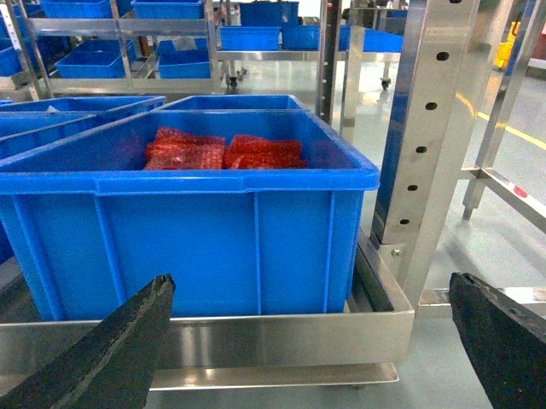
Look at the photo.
The spot at pixel (57, 194) appears at a camera distance of 0.28 m.
The camera is separated from the spot at pixel (485, 379) by 0.09 m.
The spot at pixel (264, 267) lies at roughly 0.33 m from the camera.
Of the two, the spot at pixel (283, 288) and the spot at pixel (223, 201), the one nearest the camera is the spot at pixel (223, 201).
The direct distance between the spot at pixel (223, 201) and the spot at pixel (485, 379) works out to 0.23 m.
From the lens, the spot at pixel (273, 267) is about 0.33 m away.
Along the camera's viewing axis, the spot at pixel (340, 328) is 0.34 m out.
